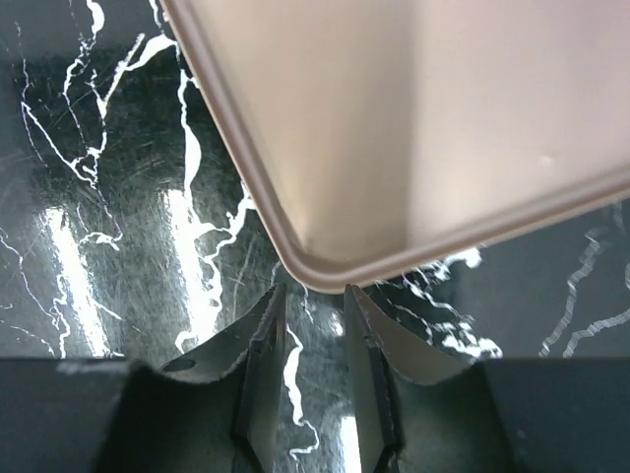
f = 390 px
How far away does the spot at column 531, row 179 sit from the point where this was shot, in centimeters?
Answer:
15.7 centimeters.
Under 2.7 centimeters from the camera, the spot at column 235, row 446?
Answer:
No.
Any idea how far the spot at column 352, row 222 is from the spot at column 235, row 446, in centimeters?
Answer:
11.1 centimeters.
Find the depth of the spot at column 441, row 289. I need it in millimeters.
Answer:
178 millimeters.
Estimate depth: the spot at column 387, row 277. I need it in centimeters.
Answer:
17.4 centimeters.
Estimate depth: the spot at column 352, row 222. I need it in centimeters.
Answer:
16.4 centimeters.
